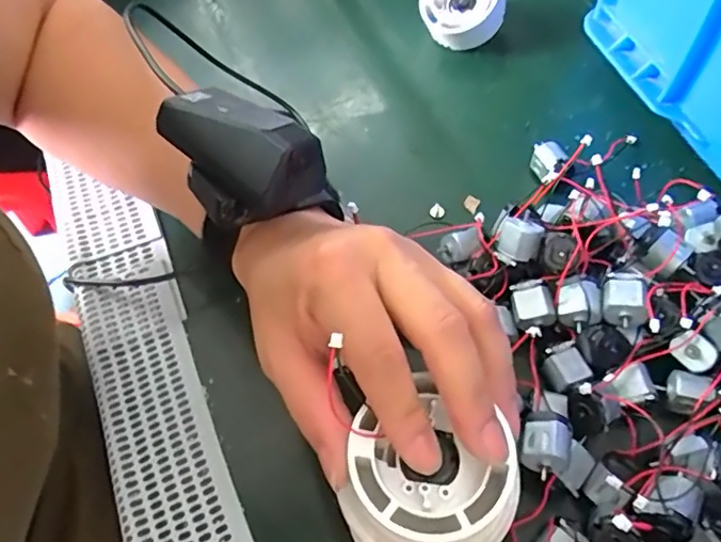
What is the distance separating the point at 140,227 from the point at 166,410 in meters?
0.116

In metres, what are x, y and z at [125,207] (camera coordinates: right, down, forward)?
(-0.141, -0.038, 0.356)

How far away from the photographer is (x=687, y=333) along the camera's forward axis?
269 millimetres

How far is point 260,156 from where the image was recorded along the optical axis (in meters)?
0.215

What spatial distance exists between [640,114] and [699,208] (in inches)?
2.86

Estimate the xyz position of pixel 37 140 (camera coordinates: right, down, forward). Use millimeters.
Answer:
(-173, -70, 317)

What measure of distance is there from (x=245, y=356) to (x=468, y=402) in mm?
235

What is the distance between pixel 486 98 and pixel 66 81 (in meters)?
0.252

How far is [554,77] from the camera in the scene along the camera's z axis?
1.292ft

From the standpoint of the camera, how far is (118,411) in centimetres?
29.2

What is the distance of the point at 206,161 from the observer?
0.762 ft

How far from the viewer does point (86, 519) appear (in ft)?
0.974

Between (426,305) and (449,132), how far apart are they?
0.219 meters

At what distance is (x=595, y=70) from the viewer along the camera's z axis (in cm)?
37.9

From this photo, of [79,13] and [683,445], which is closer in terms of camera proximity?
[683,445]

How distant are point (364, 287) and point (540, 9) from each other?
1.040ft

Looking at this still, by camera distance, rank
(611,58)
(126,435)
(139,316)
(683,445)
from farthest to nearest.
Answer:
(611,58) → (139,316) → (126,435) → (683,445)

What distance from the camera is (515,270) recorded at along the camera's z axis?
290mm

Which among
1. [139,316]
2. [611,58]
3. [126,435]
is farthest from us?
[611,58]

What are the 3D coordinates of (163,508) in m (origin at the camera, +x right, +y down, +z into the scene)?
(-0.089, 0.107, 0.268)

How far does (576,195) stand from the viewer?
0.980ft

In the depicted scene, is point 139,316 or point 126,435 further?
point 139,316

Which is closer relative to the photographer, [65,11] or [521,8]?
[65,11]
